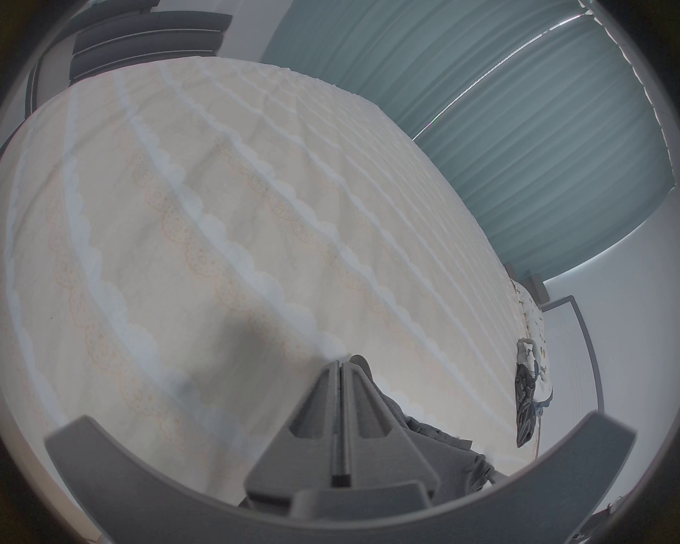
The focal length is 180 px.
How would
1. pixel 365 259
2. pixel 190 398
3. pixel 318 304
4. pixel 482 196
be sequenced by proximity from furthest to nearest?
pixel 482 196 → pixel 365 259 → pixel 318 304 → pixel 190 398

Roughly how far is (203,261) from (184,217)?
0.116 feet

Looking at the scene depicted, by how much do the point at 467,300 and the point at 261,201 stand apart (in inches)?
14.60

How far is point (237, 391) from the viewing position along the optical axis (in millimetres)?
79

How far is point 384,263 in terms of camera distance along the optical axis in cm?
19.5

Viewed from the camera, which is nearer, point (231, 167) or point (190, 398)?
point (190, 398)

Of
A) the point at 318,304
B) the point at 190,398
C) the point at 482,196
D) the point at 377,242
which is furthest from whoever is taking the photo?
the point at 482,196

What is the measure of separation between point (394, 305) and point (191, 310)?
165 millimetres

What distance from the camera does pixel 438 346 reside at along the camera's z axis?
0.636ft

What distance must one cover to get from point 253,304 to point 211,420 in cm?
6.9

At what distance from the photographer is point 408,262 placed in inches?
8.90

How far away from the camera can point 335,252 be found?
0.523 ft

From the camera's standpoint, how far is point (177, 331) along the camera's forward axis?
73 millimetres

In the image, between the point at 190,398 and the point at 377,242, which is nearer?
the point at 190,398

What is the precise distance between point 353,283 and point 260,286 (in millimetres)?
78

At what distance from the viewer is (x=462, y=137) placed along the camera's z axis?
0.936m

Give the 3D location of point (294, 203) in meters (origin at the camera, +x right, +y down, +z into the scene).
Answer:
(-0.040, -0.061, 0.155)

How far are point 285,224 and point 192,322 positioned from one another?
0.096 metres

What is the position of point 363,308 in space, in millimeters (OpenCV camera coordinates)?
(21, 31, 152)

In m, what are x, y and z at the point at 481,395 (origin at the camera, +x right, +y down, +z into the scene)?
(0.236, 0.205, 0.219)

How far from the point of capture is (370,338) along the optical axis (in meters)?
0.144

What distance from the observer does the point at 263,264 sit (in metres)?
0.118
